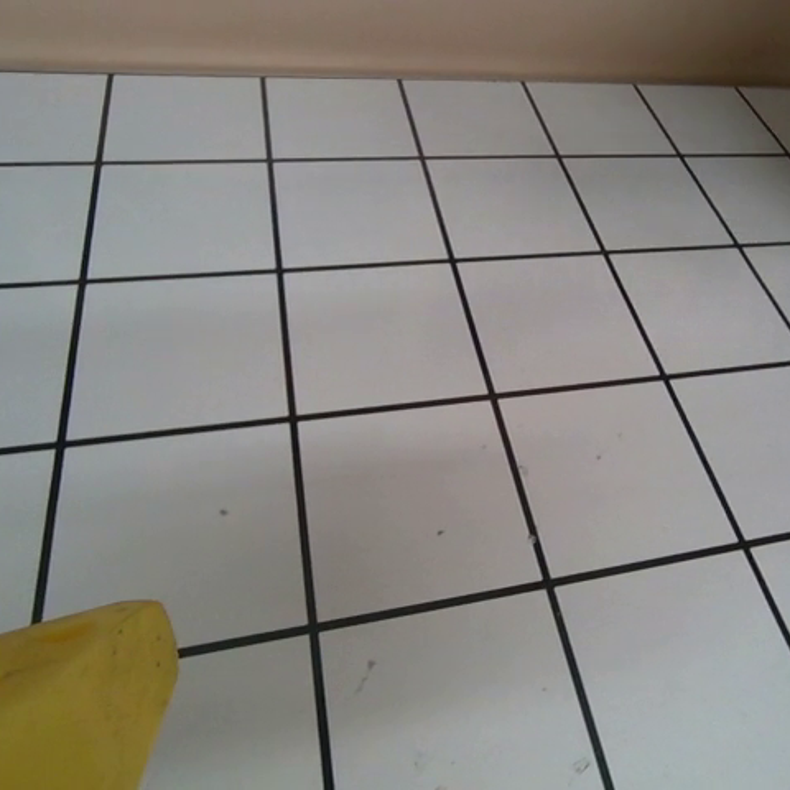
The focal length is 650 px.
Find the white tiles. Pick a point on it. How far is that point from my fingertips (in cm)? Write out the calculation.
Where the fingertips would meet: pixel (495, 635), depth ≈ 9.4 cm
White tiles: pixel (374, 494), depth ≈ 29.4 cm
Ahead = object depth - fingertip depth = 29.4 - 9.4 = 20.0 cm
Right of the fingertips ≈ -5.2 cm
Down from the fingertips ≈ 0.9 cm
Distance = sqrt(ahead^2 + right^2 + down^2) = sqrt(20.0^2 + (-5.2)^2 + 0.9^2) = 20.7 cm
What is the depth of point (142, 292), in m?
0.34
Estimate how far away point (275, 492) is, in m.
0.29
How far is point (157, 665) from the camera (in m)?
0.09
